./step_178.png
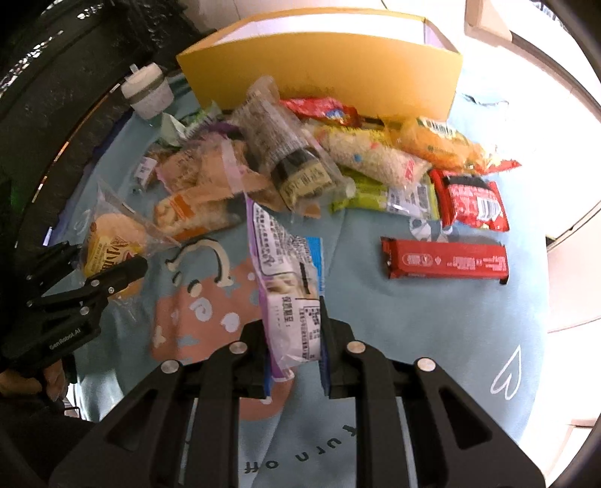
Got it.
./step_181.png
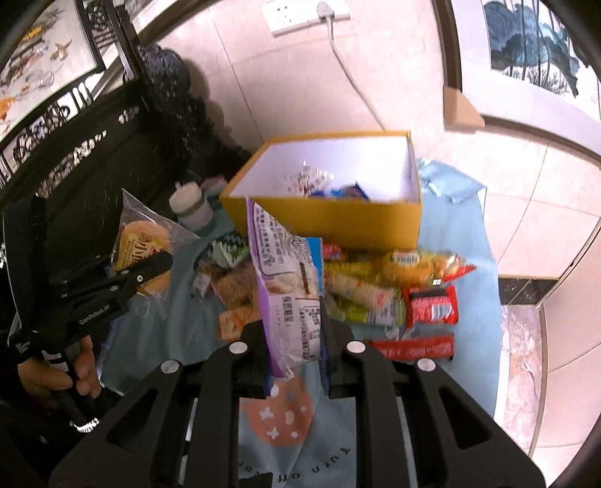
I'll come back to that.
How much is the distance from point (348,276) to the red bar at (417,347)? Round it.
14cm

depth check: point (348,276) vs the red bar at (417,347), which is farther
point (348,276)

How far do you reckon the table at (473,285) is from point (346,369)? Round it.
32cm

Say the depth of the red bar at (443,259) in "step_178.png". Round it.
16cm

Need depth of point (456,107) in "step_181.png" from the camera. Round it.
31cm

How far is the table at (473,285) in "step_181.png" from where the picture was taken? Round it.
27cm

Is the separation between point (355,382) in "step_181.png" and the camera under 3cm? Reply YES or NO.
NO

